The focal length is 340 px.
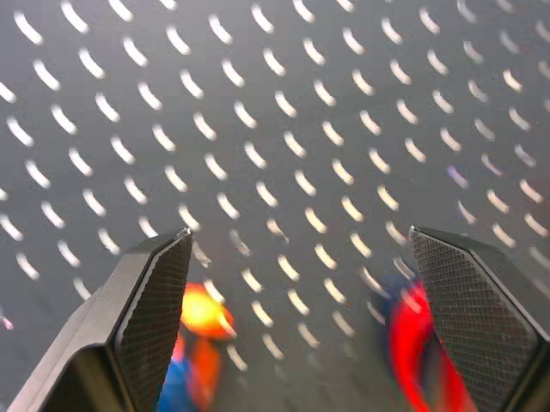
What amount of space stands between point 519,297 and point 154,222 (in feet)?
0.47

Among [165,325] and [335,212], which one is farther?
[335,212]

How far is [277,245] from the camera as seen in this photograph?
0.17 meters

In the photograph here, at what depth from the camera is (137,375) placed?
6.5cm

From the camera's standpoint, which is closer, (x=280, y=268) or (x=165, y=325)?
(x=165, y=325)

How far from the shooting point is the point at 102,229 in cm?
15.9

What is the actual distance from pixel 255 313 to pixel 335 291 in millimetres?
41

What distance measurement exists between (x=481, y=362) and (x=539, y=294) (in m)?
0.02

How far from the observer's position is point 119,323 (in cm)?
6.1

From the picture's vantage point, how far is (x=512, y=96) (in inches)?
6.72

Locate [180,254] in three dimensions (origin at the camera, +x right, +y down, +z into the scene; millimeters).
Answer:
(-25, 13, 91)

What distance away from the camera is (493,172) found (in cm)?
17.0

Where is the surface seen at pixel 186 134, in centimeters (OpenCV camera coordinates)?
(-4.2, -3.5, 16.2)

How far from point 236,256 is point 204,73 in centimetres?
8.9

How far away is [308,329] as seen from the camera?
167 millimetres

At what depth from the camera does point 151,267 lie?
0.07 meters

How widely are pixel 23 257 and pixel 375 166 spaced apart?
0.17 m

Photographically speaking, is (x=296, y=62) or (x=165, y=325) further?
(x=296, y=62)

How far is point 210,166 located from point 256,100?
0.04 m

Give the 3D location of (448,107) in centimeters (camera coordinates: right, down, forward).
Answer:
(8.7, -5.0, 16.8)

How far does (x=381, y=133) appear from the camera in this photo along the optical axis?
0.545ft
